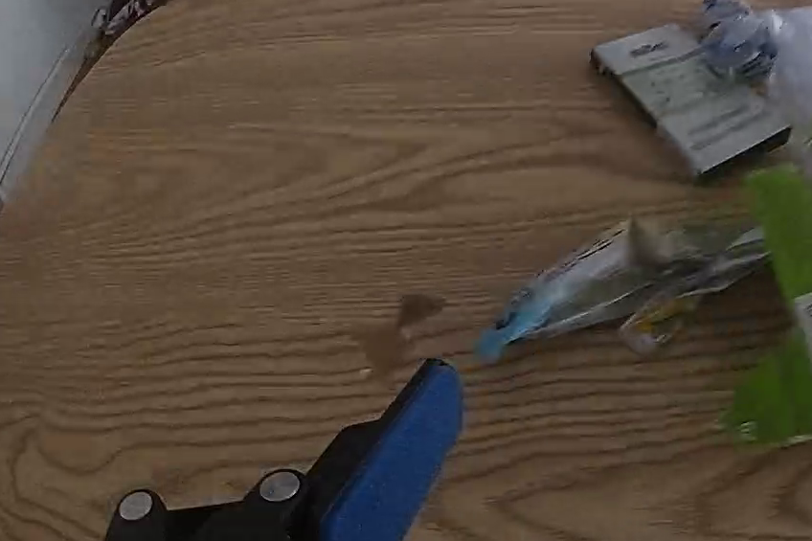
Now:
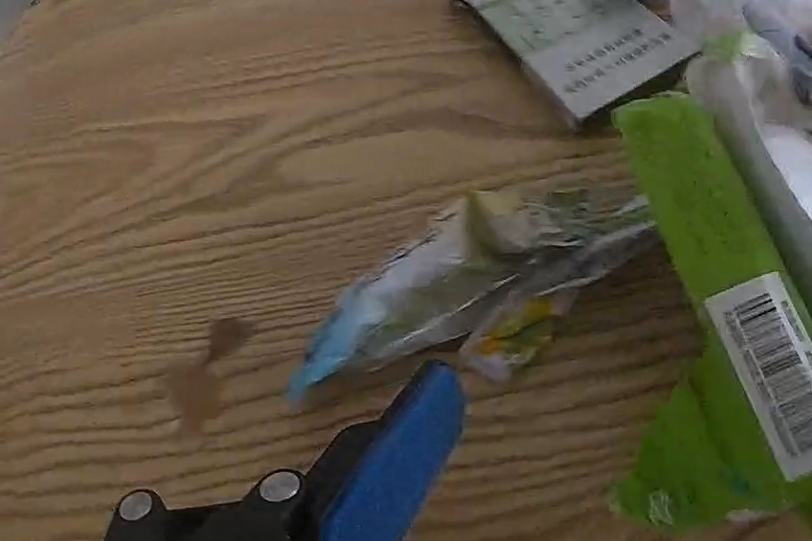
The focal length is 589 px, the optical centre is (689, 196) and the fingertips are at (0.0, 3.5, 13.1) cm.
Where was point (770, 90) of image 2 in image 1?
out of view
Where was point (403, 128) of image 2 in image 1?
[559, 165]
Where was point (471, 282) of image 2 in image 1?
[627, 282]
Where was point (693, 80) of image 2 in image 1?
[803, 158]
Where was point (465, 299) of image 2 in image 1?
[621, 293]
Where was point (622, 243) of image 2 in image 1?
[743, 266]
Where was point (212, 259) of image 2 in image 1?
[394, 248]
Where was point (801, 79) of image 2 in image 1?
out of view
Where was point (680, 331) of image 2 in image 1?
[768, 329]
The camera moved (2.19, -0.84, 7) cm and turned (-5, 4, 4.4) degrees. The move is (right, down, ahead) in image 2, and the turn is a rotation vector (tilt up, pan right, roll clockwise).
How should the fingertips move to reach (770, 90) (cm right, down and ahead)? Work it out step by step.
Same point in image 1: out of view, so can't triangulate
Depth by eye ≈ 15.5 cm
Right of the camera = (x - centre x) × depth / focal length = (770 - 689) × 15.5 / 589 = 2.1 cm
Down from the camera = (y - centre y) × depth / focal length = (90 - 196) × 15.5 / 589 = -2.8 cm
From the fingertips = (right, down, depth) - fingertips = (2.1, -2.8, 15.5) - (0.0, 3.5, 13.1) = (2.1, -6.3, 2.4) cm
Is that point where the fingertips would close? no
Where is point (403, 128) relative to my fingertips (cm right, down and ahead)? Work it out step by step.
Same point in image 1: (559, 165)
Lens distortion: too large to triangulate
Depth by eye ≈ 19.0 cm
Right of the camera ≈ -10.1 cm
Down from the camera ≈ -2.4 cm
From the fingertips = (right, down, depth) - fingertips = (-10.1, -2.4, 19.0) - (0.0, 3.5, 13.1) = (-10.1, -5.9, 5.9) cm
Is that point where the fingertips would close? no
